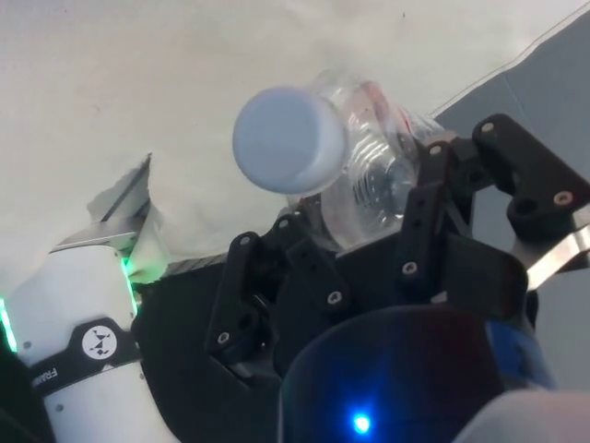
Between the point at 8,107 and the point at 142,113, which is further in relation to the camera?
the point at 142,113

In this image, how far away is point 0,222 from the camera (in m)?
0.53

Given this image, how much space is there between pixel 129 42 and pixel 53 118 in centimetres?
9.1

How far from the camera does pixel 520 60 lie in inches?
26.86

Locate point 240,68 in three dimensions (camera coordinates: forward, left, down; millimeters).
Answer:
(444, 45, -128)

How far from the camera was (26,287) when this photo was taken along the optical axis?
60.9 centimetres

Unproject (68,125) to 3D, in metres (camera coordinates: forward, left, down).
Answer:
(0.422, 0.170, -0.079)

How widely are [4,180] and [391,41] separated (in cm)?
35.1

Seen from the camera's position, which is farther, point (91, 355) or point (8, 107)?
point (91, 355)

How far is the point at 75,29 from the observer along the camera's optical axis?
12.95 inches

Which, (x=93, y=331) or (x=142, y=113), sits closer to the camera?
(x=142, y=113)

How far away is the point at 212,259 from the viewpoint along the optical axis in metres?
1.06

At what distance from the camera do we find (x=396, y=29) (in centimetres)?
48.9

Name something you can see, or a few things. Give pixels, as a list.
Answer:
- cap (289,140)

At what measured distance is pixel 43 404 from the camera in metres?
0.63

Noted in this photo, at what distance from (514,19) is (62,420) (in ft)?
2.06

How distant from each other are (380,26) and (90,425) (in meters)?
0.49

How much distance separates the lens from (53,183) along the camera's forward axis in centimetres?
49.9
